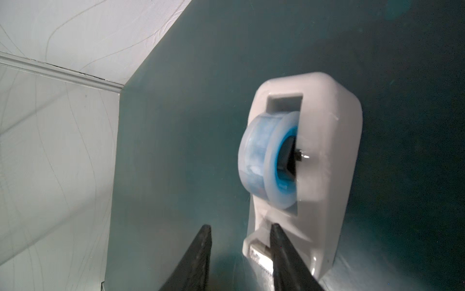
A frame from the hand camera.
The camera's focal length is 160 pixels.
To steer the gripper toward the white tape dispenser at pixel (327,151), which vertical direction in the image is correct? up
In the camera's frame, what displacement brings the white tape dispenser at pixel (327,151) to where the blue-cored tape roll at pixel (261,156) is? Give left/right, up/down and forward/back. 0.031 m to the left, then 0.003 m down, then 0.004 m forward
